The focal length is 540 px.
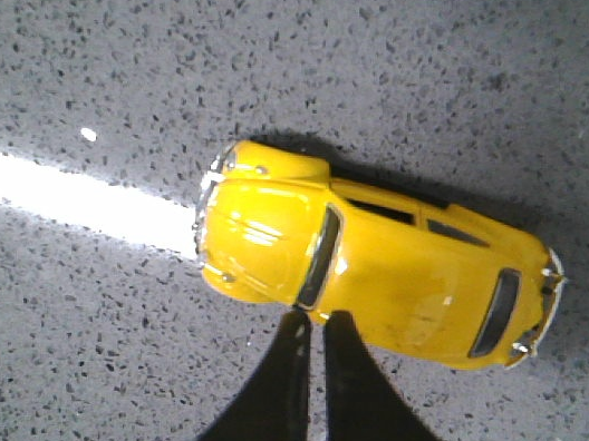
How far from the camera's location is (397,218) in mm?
149

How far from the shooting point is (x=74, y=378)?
19.5 cm

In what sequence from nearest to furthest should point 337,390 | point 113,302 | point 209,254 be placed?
point 337,390
point 209,254
point 113,302

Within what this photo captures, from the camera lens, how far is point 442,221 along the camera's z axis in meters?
0.154

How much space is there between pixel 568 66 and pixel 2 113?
0.180 meters

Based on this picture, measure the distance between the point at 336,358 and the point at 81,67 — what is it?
0.438 feet

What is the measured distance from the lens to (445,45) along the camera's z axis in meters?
0.167

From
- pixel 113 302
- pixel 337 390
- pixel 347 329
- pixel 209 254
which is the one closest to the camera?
pixel 337 390

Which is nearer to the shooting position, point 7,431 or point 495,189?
point 495,189

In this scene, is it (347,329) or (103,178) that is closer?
(347,329)

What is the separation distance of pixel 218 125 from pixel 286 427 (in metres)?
0.120

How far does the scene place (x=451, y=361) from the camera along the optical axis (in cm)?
15.4

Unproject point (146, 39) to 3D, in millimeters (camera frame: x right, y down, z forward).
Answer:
(-47, -57, 174)

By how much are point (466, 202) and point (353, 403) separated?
11.1 cm

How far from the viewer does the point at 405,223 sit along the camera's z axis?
14.9cm

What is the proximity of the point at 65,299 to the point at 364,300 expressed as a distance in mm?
105

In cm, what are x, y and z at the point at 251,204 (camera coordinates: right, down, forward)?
(-1.2, -0.5, 15.8)

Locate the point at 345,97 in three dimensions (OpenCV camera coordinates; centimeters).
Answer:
(1.6, -3.9, 17.2)

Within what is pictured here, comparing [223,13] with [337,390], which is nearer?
[337,390]

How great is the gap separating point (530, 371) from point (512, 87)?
93 mm

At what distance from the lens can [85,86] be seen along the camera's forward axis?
17.7 cm

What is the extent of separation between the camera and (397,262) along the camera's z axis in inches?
5.70

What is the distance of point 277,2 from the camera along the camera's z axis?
0.169m
